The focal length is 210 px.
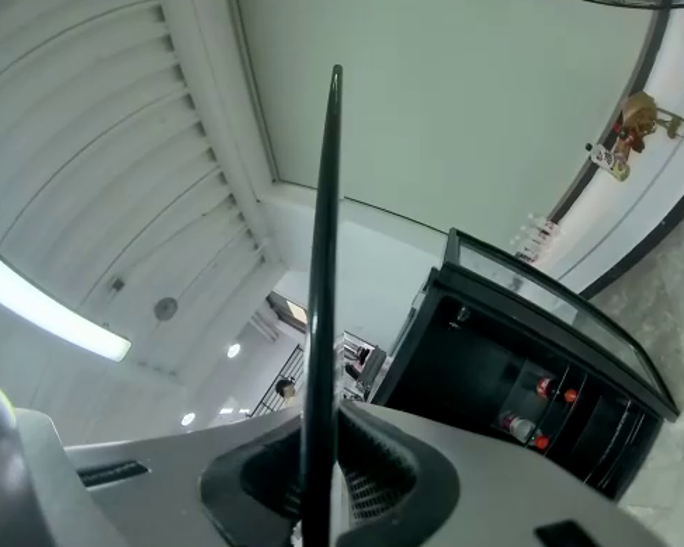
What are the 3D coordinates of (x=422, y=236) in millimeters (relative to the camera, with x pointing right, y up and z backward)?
(597, 284, -1548)

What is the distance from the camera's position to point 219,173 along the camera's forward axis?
185.0 cm

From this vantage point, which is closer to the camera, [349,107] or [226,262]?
[349,107]

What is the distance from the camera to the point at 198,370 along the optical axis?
2082 millimetres

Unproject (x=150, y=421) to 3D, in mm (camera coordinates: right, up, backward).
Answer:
(-2287, -1710, -1624)

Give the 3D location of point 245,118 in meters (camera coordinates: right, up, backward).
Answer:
(-0.805, 1.347, -1.536)

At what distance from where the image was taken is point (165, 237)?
1.553 meters

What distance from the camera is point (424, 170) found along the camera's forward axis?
130.9cm

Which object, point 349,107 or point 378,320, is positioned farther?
point 378,320

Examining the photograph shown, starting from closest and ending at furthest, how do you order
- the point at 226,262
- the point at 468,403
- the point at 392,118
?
the point at 468,403, the point at 392,118, the point at 226,262

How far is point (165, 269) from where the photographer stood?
1639 millimetres

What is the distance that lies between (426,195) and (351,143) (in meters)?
0.642

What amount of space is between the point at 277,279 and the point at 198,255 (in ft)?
3.860

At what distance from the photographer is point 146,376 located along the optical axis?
1487 millimetres

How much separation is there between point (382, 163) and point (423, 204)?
41.0cm

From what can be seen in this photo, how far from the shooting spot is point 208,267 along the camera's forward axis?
2.133 meters

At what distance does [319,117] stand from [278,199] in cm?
85.8

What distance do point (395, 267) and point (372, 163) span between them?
846mm

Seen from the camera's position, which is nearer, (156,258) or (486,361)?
(486,361)

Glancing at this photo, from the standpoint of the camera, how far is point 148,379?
1.500 metres

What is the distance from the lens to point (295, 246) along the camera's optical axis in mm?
2458

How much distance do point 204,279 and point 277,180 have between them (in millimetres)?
1351

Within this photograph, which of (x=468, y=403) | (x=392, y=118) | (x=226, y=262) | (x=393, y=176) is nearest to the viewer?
(x=468, y=403)
